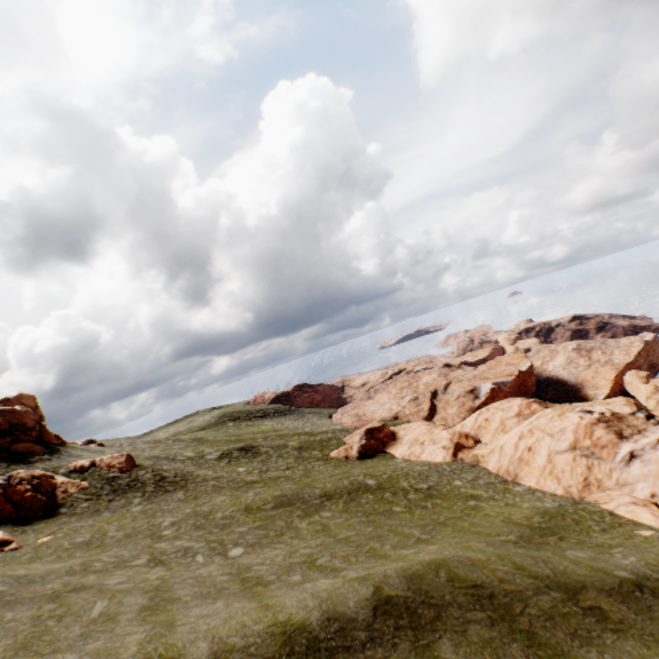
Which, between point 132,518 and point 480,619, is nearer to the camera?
point 480,619

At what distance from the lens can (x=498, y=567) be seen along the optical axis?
50.7 ft

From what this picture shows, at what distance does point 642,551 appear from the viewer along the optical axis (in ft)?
63.3

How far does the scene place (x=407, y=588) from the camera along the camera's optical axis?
44.2 feet

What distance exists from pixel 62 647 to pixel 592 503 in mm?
30246

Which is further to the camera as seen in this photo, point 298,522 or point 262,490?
point 262,490

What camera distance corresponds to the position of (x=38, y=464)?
1431 inches

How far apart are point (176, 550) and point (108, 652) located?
13.8m

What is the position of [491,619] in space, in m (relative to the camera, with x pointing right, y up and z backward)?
(4.97, -8.97, -12.43)

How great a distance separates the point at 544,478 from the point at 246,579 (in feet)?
83.4

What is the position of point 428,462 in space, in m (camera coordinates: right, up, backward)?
(10.17, -13.90, -42.65)

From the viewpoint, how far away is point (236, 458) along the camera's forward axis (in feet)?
155

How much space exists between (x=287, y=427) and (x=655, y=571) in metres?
60.4

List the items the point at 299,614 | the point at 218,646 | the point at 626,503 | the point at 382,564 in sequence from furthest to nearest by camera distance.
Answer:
the point at 626,503 > the point at 382,564 > the point at 299,614 > the point at 218,646

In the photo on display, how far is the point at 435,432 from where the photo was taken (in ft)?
158

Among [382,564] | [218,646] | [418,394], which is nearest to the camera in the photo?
[218,646]

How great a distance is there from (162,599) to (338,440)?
4471 cm

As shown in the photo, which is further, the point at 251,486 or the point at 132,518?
the point at 251,486

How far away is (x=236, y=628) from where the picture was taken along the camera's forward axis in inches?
445

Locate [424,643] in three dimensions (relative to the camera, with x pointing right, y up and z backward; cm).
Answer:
(264, -877, -1122)

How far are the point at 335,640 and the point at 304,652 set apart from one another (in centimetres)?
97

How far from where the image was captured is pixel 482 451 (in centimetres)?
4190

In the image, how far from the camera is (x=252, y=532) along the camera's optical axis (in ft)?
84.6
